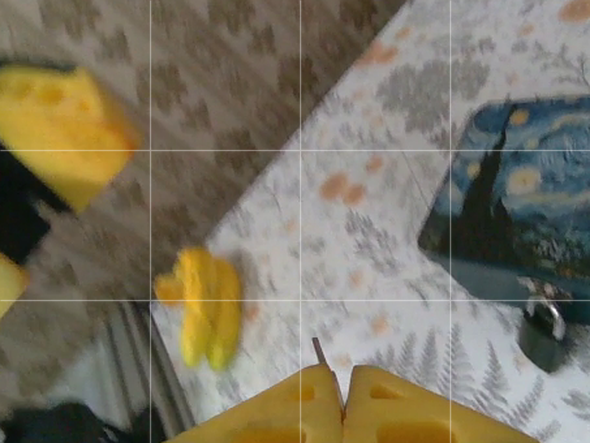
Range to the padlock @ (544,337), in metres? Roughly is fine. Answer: 0.29 meters
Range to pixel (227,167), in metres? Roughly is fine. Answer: 0.76 meters
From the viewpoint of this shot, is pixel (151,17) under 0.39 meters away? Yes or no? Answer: no
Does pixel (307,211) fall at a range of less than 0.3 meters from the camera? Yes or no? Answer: no
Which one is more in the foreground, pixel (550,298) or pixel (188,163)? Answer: pixel (550,298)
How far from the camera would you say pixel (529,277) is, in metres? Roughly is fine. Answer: 0.27 meters
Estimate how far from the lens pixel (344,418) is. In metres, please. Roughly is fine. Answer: 0.07 meters
